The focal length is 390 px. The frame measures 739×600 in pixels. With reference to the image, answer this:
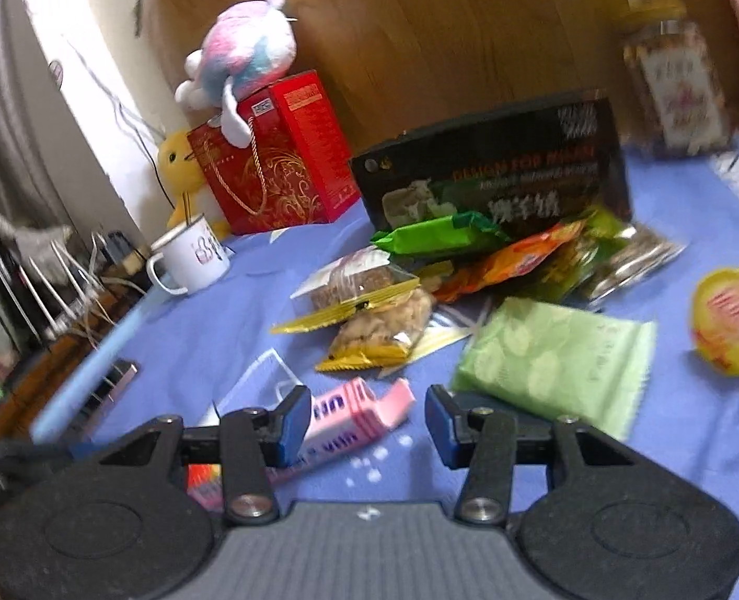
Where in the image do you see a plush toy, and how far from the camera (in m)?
(245, 50), 0.353 m

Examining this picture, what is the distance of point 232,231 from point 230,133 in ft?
0.607

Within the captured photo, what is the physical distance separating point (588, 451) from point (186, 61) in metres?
0.596

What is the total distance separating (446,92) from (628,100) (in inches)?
7.87

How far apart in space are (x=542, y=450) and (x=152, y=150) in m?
0.806

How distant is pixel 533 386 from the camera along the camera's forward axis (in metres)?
0.132

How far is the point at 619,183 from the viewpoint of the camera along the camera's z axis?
19.8 centimetres

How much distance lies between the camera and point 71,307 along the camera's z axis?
591 mm

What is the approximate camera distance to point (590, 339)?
130 mm

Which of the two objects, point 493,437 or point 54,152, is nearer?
point 493,437

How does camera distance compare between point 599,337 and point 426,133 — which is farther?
point 426,133

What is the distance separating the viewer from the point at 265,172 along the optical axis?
0.460 meters

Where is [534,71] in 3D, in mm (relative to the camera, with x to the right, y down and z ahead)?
(158, -219, 301)

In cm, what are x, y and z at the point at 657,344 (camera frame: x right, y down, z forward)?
(13.2, 2.0, 14.1)

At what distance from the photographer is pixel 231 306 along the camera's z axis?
383 millimetres

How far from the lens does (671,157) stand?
0.252m

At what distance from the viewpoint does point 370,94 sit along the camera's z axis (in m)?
0.447

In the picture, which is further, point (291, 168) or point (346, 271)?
point (291, 168)
